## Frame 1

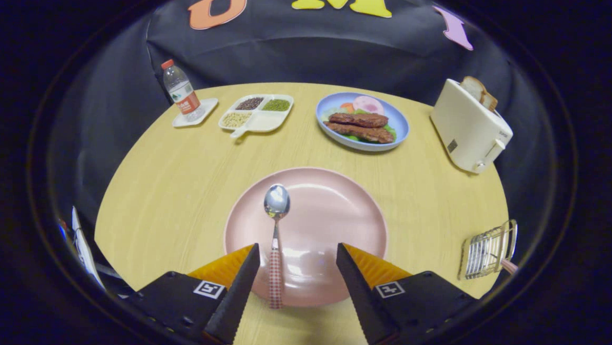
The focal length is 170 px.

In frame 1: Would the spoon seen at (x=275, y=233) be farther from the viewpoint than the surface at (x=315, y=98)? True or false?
false
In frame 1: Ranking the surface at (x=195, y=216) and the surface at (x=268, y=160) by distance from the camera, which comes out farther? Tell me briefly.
The surface at (x=268, y=160) sits farther back.
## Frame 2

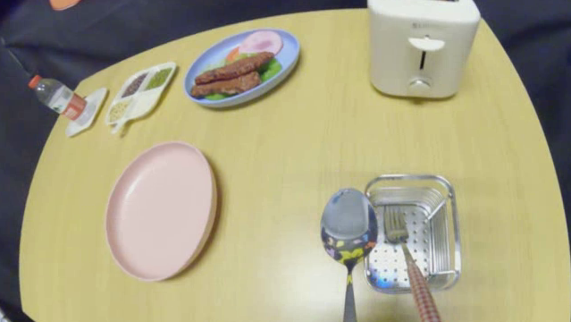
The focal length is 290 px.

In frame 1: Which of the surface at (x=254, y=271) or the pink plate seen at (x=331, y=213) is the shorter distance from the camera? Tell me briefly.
The surface at (x=254, y=271) is in front.
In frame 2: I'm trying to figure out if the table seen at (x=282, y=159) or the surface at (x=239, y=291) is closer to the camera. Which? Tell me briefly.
It's the surface at (x=239, y=291).
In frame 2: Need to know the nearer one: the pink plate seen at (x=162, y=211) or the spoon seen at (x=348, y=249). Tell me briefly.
The closer one is the spoon.
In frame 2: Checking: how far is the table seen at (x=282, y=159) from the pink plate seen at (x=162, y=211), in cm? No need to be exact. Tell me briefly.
About 19 centimetres.
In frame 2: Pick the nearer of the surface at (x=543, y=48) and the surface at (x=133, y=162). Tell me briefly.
The nearer one is the surface at (x=133, y=162).
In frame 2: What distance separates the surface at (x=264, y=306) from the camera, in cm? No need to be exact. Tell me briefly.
29 centimetres.
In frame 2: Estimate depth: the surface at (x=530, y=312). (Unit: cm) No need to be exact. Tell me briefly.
Close to 19 centimetres.
